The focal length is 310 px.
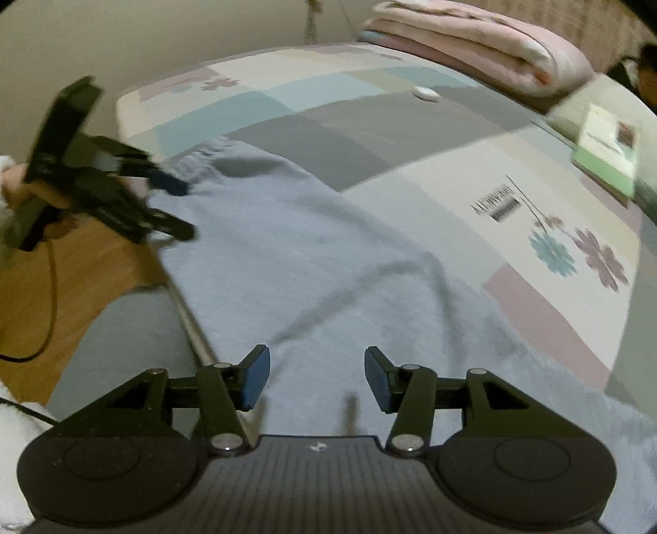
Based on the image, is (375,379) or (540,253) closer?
(375,379)

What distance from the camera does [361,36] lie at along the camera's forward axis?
41.41 inches

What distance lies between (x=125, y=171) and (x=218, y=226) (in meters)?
0.123

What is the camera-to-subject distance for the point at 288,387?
0.198 m

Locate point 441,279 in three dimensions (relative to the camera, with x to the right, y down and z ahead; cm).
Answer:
(10.4, -0.3, 24.7)

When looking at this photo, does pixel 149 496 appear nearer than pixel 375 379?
Yes

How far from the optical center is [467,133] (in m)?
0.452

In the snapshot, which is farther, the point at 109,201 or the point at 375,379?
the point at 109,201

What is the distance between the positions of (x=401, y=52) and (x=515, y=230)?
1013 millimetres

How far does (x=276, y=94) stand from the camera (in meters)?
0.539

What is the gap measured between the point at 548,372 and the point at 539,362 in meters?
0.012

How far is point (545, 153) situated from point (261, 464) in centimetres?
69.0

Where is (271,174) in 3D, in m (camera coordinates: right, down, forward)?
(-0.055, -0.124, 0.332)

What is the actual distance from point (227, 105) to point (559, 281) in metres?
0.621

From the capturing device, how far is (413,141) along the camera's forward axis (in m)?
0.414

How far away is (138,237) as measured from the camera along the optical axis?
0.736 feet

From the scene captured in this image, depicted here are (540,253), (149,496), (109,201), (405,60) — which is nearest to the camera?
(149,496)

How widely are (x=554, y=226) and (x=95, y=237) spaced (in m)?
1.461

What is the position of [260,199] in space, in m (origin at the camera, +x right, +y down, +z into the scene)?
(-0.063, -0.090, 0.314)

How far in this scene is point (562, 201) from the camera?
0.358 m

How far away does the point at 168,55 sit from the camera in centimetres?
105.4

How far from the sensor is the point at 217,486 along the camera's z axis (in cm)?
4.3

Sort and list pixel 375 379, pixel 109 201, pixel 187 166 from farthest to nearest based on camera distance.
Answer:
pixel 187 166, pixel 109 201, pixel 375 379
